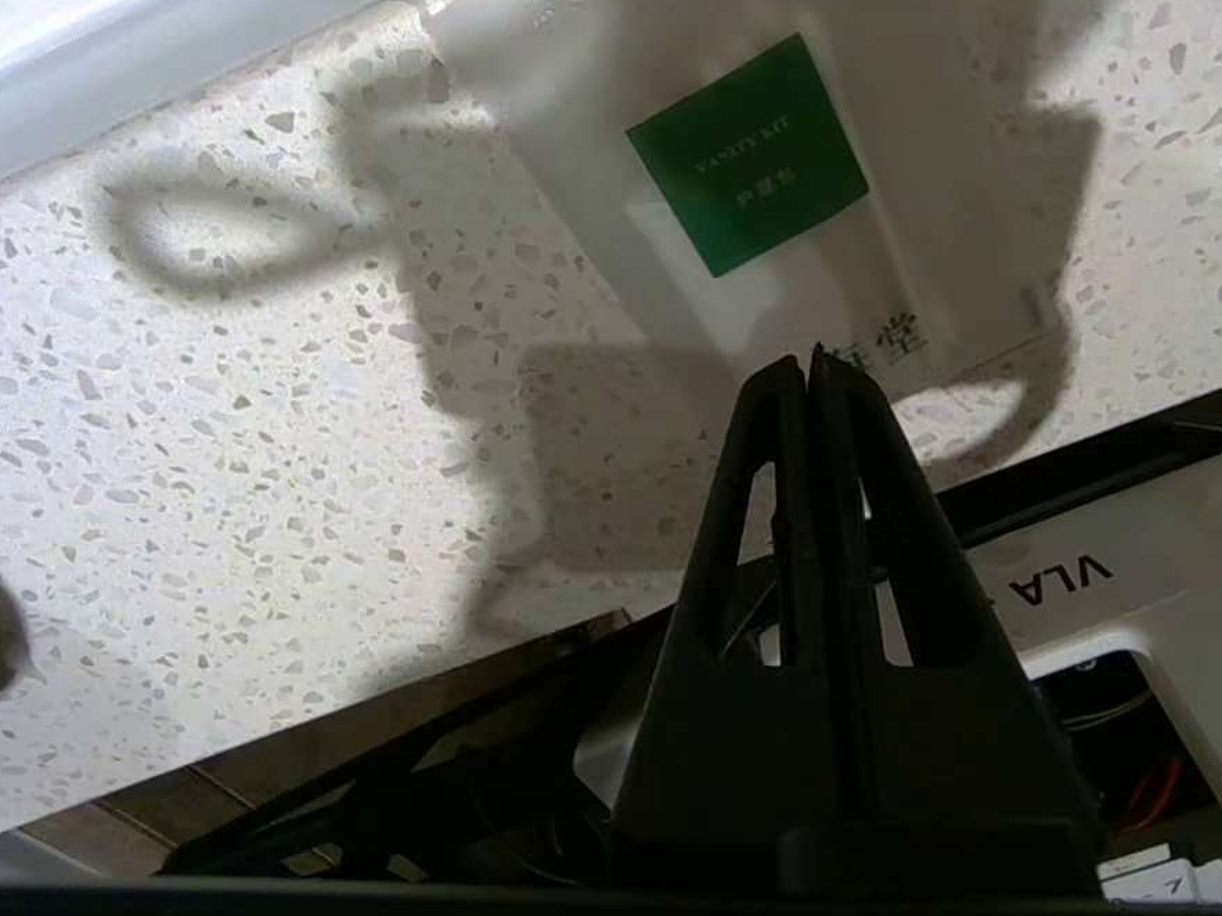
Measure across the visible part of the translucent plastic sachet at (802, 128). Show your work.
Physical size ≈ 6.7 cm
Edges: (570, 228), (965, 59)
Apparent size = √((965 − 570)² + (228 − 59)²) = 430 px
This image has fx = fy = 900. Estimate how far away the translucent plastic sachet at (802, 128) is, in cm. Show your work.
Depth = focal length × physical size / apparent size = 900 × 6.7 / 430 = 14.0 cm
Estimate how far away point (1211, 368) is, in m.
0.182
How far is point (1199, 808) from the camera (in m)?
0.377
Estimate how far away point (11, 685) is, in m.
0.195
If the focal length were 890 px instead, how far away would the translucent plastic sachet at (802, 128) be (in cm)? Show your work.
Depth = focal length × physical size / apparent size = 890 × 6.7 / 430 = 13.9 cm
